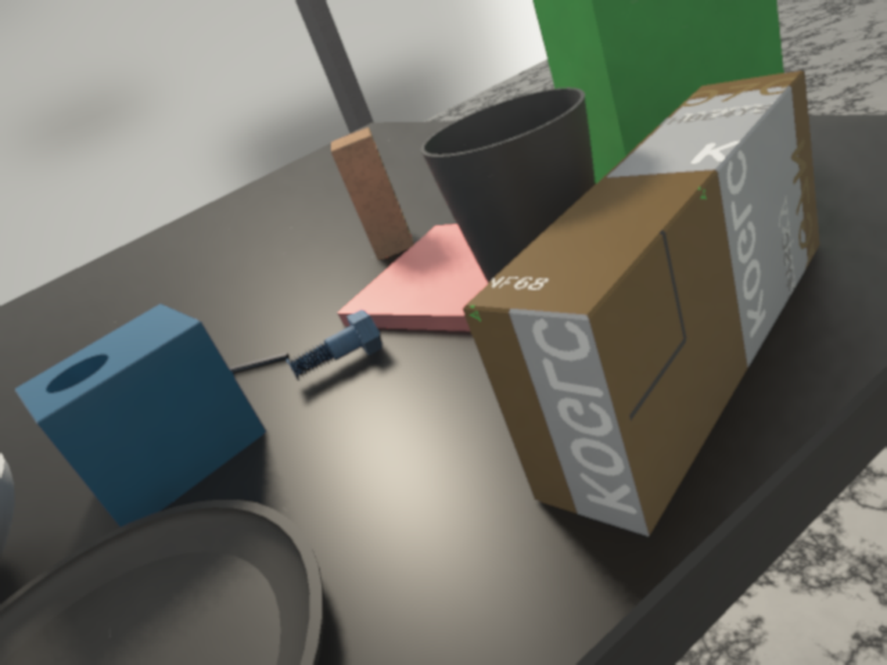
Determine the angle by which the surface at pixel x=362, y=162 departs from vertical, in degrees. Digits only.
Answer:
0
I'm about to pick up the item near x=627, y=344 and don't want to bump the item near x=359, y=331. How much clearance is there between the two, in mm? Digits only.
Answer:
123
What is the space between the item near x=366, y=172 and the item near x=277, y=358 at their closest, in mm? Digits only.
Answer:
102
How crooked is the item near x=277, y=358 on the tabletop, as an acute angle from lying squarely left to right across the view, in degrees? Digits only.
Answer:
6
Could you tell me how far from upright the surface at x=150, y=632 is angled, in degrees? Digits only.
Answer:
90
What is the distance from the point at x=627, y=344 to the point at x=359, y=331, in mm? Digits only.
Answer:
176
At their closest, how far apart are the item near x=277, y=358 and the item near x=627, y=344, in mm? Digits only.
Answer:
181
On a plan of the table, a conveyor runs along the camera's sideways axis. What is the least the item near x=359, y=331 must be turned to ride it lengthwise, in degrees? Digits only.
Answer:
25
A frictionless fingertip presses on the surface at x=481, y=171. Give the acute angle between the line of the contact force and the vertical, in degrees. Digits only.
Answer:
84
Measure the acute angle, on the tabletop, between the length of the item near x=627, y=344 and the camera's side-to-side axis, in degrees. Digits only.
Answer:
50
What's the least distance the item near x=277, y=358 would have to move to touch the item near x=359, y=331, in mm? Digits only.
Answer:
28
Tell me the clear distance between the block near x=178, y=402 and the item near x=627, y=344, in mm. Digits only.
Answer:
140
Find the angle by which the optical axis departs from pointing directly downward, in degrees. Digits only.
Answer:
62
